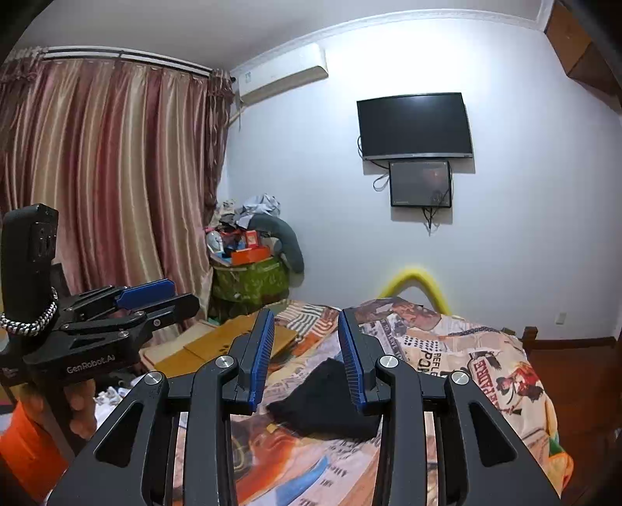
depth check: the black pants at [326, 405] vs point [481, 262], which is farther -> Point [481, 262]
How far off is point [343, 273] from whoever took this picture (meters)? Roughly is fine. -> 1.78 meters
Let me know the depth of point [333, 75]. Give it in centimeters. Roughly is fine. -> 144 centimeters
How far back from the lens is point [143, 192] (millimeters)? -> 1390 millimeters
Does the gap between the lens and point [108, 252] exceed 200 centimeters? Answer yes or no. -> No
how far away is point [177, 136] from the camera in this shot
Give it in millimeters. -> 1591 millimeters
